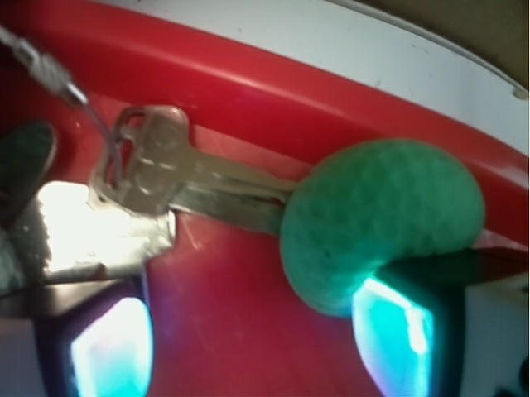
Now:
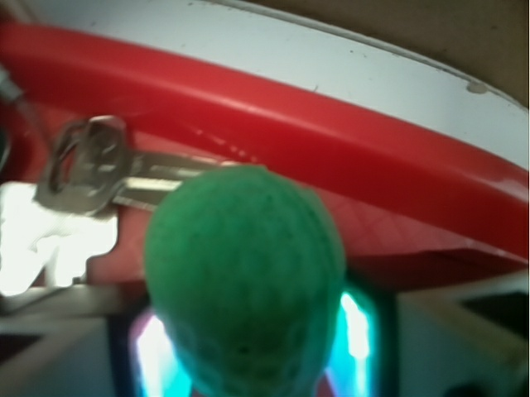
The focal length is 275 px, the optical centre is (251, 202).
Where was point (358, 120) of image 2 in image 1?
[442, 127]
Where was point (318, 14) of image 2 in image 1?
[380, 4]
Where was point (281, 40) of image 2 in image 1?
[342, 29]
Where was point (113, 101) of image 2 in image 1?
[174, 91]
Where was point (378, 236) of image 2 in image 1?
hidden
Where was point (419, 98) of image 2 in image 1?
[477, 100]
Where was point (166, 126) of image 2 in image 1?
[230, 122]
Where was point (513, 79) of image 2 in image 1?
out of view
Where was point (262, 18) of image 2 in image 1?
[321, 4]
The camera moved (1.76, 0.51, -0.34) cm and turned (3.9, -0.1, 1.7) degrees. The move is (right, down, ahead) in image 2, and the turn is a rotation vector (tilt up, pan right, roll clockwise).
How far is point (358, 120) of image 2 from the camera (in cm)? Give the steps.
Same point in image 1: (442, 127)
Lens distortion: too large to triangulate
Estimated depth ≈ 6.3 cm
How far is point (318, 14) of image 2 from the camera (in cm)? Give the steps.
Same point in image 1: (380, 4)
Lens distortion: too large to triangulate
Estimated depth ≈ 9.2 cm
